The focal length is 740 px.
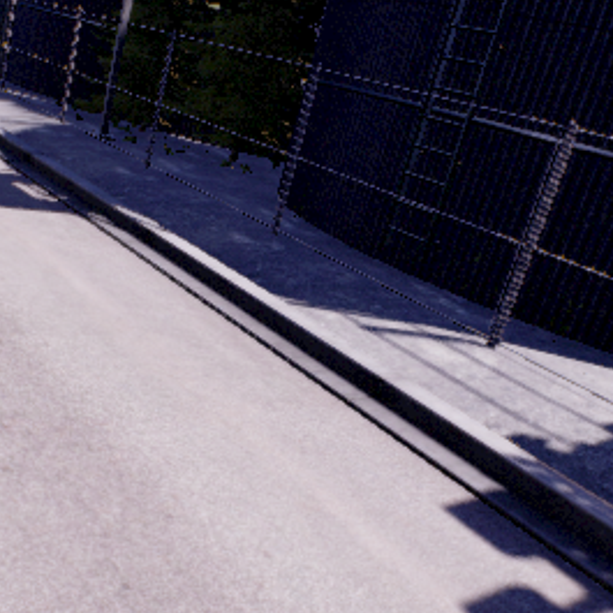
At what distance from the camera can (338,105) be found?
1590 centimetres

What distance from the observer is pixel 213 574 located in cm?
428

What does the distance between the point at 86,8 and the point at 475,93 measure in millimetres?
18903

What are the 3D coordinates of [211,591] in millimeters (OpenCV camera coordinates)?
(-540, 1619, 4139)

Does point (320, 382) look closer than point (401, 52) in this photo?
Yes

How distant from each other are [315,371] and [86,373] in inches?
96.5

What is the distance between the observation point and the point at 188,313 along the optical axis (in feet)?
28.5

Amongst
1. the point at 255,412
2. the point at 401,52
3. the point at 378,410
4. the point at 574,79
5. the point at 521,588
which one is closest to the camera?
the point at 521,588

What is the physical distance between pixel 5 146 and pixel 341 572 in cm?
1352

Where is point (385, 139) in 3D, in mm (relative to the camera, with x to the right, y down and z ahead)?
(1501, -3183, 14397)

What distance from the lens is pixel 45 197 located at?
40.5 feet

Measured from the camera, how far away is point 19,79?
2859cm

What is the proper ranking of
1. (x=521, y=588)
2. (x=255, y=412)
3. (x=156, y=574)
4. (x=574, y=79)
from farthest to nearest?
(x=574, y=79) → (x=255, y=412) → (x=521, y=588) → (x=156, y=574)

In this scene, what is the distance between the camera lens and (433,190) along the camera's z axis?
44.3 ft

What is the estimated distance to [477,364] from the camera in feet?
31.9

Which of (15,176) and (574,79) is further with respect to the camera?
(15,176)

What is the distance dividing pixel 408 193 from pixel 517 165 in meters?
2.16

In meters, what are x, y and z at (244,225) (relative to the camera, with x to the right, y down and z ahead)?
(-1.20, -1.52, 14.15)

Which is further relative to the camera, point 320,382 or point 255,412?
point 320,382

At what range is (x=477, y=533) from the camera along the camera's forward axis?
5607mm

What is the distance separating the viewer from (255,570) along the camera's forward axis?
443 centimetres

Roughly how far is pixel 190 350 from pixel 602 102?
26.3 feet

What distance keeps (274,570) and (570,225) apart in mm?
9360
